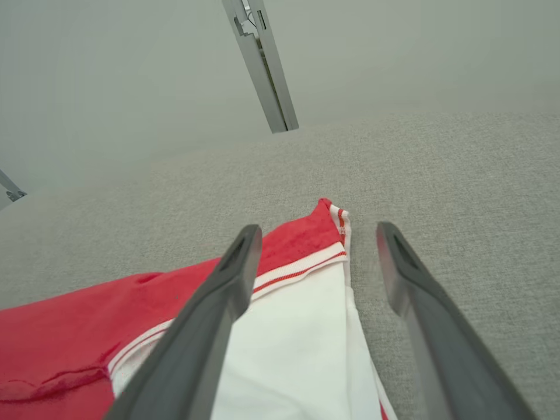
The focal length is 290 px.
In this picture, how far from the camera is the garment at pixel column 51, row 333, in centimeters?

Around 23.7 centimetres.

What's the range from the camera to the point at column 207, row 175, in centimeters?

Around 38.2 centimetres.

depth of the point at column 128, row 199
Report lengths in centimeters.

Around 40.0 centimetres.

